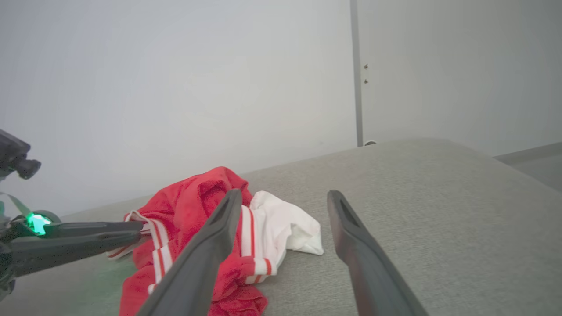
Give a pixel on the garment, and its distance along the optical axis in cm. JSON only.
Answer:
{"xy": [189, 205], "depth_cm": 20.2}

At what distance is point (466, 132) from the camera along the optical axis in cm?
67.3

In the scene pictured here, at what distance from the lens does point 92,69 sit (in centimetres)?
47.6

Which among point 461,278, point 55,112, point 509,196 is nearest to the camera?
point 461,278

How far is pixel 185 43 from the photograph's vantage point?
471mm

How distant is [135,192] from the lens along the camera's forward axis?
0.628 meters

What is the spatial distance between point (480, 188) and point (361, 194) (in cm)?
14.3

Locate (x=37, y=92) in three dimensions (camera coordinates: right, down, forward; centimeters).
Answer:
(-57.3, -15.3, 48.7)

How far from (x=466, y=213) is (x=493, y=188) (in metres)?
0.067

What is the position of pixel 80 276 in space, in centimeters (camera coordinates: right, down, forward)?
(-25.2, 15.0, 26.4)

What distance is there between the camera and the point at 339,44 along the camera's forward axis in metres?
0.498

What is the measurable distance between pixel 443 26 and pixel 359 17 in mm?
228

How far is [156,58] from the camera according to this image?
1.570 ft

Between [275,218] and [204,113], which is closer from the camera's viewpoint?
[275,218]

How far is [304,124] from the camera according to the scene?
578mm

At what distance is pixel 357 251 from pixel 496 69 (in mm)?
834

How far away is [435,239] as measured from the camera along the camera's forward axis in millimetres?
213

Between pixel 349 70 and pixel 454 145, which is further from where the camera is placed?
pixel 349 70
